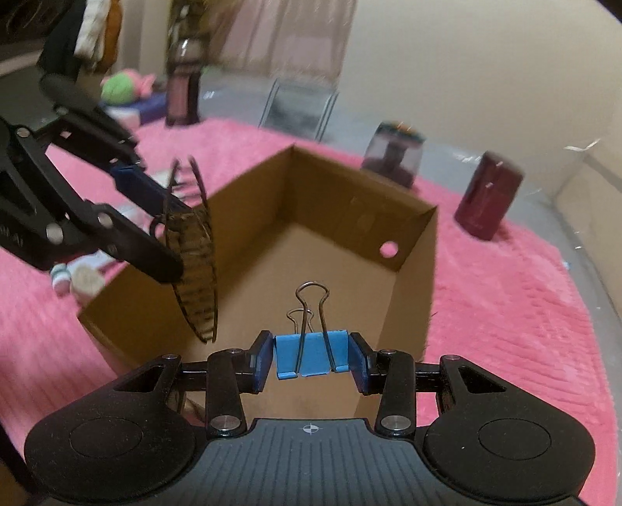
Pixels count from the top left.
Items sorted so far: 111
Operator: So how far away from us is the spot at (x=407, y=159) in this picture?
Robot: roughly 56.2 cm
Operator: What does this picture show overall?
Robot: A black gripper holds a blue binder clip in front of an open cardboard box on a pink cloth, with another gripper reaching in from the left and various items behind.
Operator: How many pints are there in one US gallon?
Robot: There are 8 pints in one US gallon.
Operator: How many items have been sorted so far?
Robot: 111 items
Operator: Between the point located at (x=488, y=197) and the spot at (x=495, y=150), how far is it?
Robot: roughly 82.3 cm
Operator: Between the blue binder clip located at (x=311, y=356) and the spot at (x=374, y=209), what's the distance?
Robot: roughly 28.5 cm
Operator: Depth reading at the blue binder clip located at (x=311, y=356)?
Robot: roughly 14.3 cm
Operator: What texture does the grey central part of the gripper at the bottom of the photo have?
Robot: Fine parallel ridges
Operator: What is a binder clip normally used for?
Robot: It is used to hold sheets of paper together.
